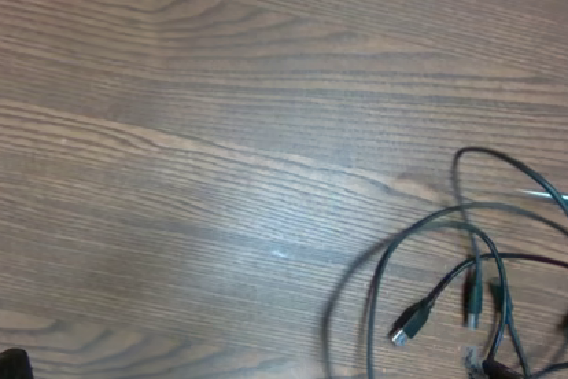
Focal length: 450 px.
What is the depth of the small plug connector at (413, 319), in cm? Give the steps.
Physical span ≈ 4.4 cm
Opposite edges: (392, 341), (428, 304)
Span in the image = √((428 − 392)² + (341 − 304)²) = 52 px
Distance = focal length × physical span / span in the image = 450 × 4.4 / 52 = 38.1 cm
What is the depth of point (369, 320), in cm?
37.0
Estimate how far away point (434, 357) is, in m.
0.374
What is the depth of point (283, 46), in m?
0.379
